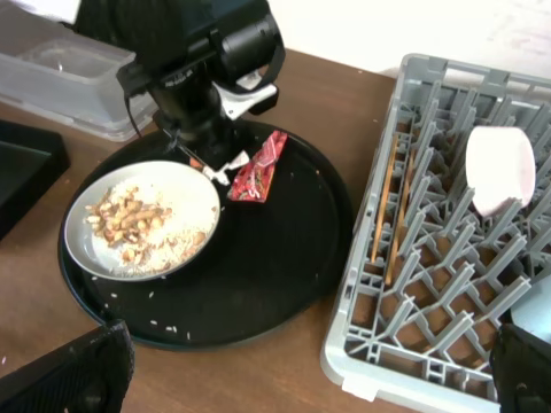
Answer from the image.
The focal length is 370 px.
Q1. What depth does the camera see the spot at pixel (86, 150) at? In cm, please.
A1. 59.4cm

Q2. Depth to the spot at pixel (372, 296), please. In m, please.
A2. 0.420m

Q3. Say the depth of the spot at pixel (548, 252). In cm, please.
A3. 44.7cm

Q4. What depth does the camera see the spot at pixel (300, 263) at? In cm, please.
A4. 45.9cm

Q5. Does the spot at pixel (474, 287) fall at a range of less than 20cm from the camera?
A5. no

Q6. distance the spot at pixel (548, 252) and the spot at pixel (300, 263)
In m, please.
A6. 0.319m

